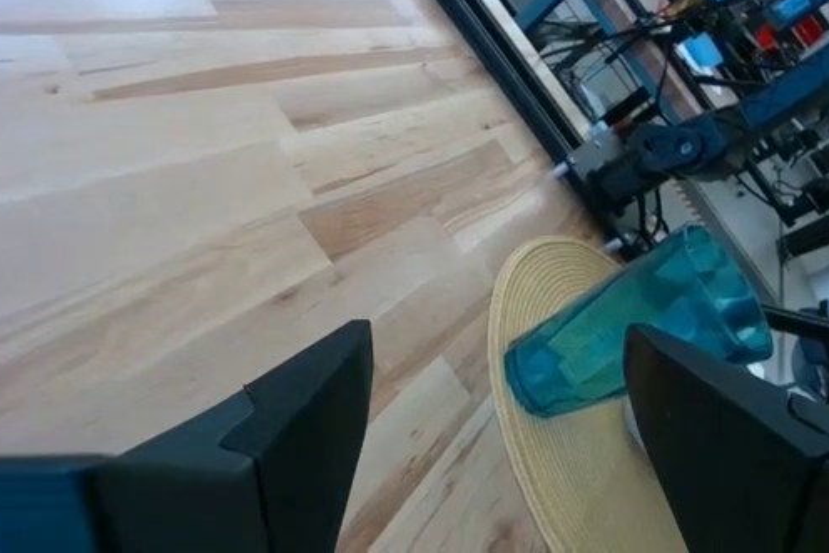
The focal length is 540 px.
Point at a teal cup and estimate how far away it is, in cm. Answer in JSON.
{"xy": [681, 291], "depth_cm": 30.5}
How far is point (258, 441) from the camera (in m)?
0.059
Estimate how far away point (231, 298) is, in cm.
28.7
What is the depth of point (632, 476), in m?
0.448
